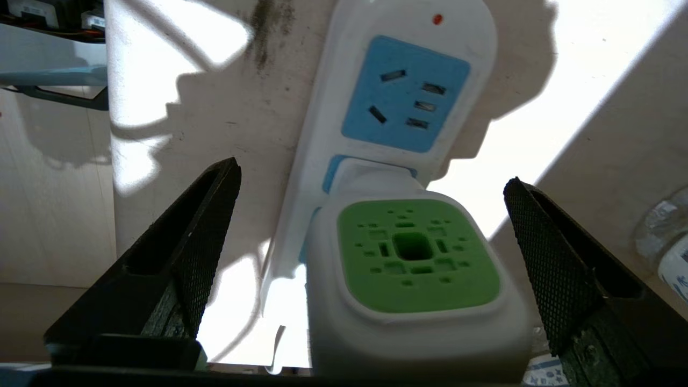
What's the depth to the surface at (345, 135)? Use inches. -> ~5in
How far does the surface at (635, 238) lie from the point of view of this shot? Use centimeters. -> ~22cm
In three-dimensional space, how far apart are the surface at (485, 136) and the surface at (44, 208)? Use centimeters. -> ~132cm
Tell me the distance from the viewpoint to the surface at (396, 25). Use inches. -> ~4in
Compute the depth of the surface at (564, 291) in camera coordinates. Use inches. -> ~4in
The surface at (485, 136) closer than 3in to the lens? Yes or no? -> No
